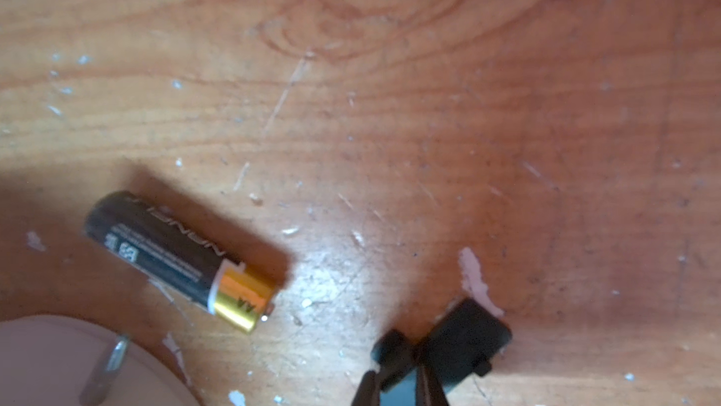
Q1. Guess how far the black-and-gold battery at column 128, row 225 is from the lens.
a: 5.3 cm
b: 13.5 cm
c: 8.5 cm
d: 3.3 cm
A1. c: 8.5 cm

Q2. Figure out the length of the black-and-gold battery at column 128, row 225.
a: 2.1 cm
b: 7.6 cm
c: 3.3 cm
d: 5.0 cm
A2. d: 5.0 cm

